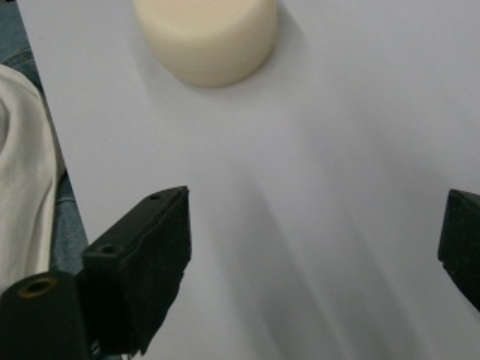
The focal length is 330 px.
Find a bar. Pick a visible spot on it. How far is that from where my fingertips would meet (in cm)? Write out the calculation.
Where the fingertips would meet: at (308, 198), depth ~ 11.2 cm
Bar: at (207, 36), depth ~ 13.5 cm
Forward = object depth - fingertip depth = 13.5 - 11.2 = 2.3 cm
Right of the fingertips ~ -4.0 cm
Down from the fingertips ~ -6.6 cm
Straight-line distance = sqrt(forward**2 + right**2 + down**2) = sqrt(2.3**2 + (-4.0)**2 + (-6.6)**2) = 8.1 cm
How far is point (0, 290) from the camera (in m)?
0.21
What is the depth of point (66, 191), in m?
0.26
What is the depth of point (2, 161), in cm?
24.6
